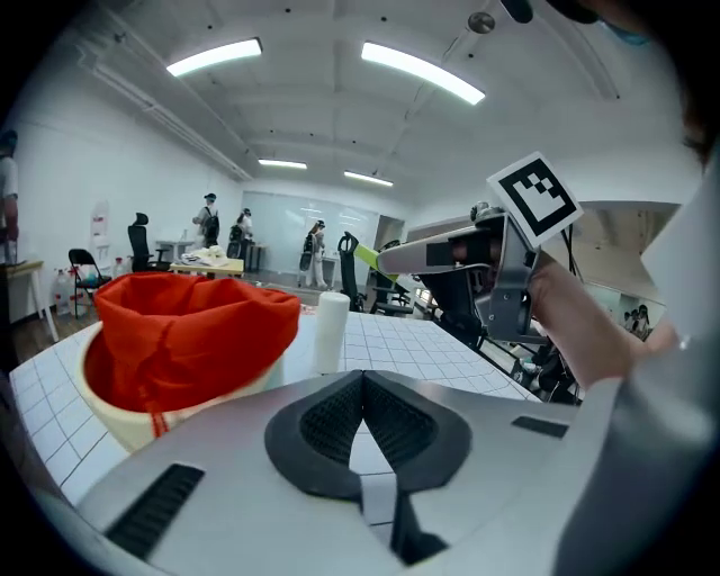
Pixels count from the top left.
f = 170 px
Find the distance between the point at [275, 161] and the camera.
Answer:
3.31 m.
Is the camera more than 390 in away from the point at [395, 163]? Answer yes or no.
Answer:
No.
